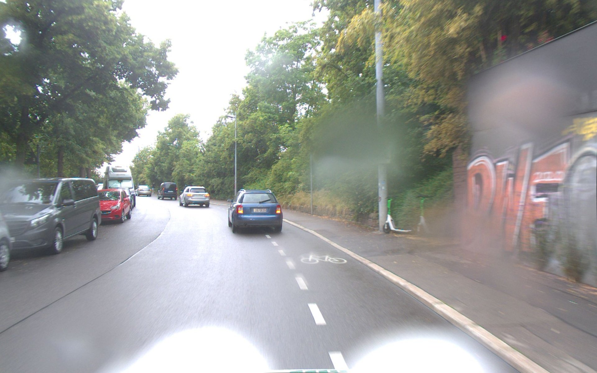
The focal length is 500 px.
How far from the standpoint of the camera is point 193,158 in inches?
2537

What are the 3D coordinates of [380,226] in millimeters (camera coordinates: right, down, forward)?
(2619, 1403, 17065)

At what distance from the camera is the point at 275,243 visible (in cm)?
1406

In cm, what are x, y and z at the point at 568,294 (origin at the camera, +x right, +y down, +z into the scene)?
(347, 138, 657)

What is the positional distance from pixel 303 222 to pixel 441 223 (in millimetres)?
7268

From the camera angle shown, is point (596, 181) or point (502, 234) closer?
point (596, 181)

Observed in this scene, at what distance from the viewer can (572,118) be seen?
7.81 meters

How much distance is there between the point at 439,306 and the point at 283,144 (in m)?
35.5

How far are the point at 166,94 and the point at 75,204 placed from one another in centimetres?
766

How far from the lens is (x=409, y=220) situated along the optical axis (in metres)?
15.4

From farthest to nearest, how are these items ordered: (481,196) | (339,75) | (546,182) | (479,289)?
1. (339,75)
2. (481,196)
3. (546,182)
4. (479,289)

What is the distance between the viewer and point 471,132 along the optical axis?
11.4m

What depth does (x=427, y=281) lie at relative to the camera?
775cm

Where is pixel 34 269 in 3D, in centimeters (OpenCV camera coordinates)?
(-547, 165, 1019)

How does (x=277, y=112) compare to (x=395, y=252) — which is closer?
(x=395, y=252)

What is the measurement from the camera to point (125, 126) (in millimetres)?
24834

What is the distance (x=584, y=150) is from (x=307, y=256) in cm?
613

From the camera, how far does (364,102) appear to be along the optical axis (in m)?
17.7

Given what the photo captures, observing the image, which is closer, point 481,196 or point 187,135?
point 481,196

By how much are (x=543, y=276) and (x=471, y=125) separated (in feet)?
14.7

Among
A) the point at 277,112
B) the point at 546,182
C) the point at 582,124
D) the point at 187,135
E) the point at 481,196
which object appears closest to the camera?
the point at 582,124

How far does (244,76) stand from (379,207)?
26.3m

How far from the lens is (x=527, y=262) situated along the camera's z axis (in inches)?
341
